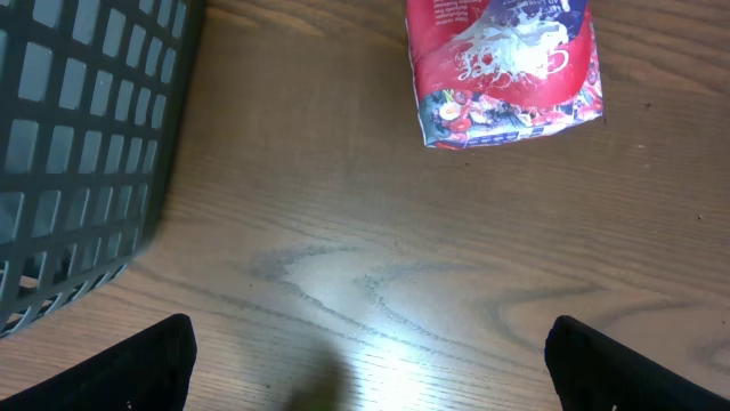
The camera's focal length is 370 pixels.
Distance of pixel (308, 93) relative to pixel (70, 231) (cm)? 20.6 cm
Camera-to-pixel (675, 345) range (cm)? 32.8 cm
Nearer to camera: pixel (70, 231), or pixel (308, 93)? pixel (70, 231)
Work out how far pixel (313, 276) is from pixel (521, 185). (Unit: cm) 20.6 cm
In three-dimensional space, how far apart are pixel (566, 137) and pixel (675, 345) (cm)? 21.1 cm
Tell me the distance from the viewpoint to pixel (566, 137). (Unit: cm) 32.3 cm
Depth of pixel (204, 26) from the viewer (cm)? 33.5 cm
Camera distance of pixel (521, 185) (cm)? 32.8 cm
